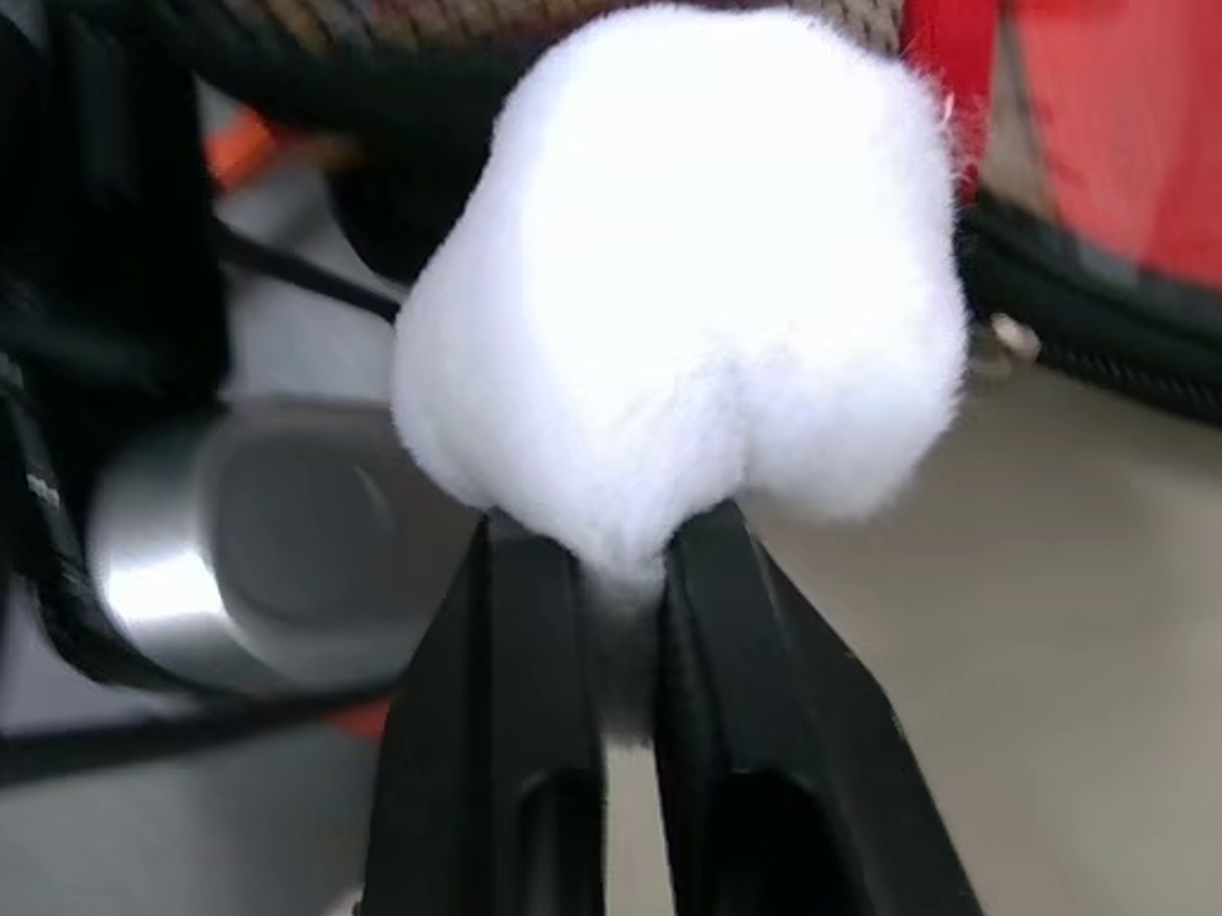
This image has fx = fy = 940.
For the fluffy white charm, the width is 0.048 m.
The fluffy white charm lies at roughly 0.076 m from the camera.
